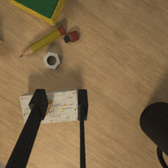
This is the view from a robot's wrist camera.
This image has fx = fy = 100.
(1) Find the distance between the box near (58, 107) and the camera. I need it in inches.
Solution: Depth: 8.0 in.
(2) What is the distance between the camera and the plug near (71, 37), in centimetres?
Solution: Close to 20.9 cm.
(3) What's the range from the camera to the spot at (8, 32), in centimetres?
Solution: About 21.5 cm.
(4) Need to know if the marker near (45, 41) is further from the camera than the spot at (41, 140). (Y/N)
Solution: N
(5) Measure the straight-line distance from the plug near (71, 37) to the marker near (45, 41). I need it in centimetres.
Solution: Around 5.6 cm.
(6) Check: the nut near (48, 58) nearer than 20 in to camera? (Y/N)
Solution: Y
